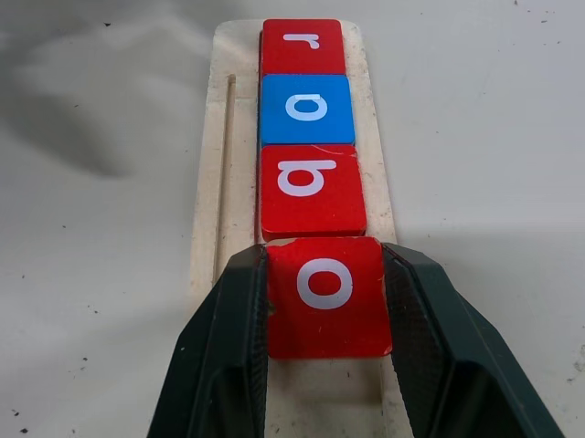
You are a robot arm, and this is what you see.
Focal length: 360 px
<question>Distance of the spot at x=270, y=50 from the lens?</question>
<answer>around 13.6 centimetres</answer>
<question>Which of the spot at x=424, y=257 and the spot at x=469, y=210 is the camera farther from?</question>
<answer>the spot at x=469, y=210</answer>
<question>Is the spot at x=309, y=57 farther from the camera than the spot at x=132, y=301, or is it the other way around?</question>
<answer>the spot at x=309, y=57</answer>
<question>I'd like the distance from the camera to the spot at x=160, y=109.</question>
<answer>around 13.5 centimetres</answer>
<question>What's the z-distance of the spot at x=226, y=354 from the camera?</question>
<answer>around 6.0 centimetres</answer>
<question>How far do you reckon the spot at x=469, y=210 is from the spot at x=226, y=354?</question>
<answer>around 9.2 centimetres</answer>
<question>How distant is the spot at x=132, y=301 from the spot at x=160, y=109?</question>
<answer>around 7.2 centimetres</answer>
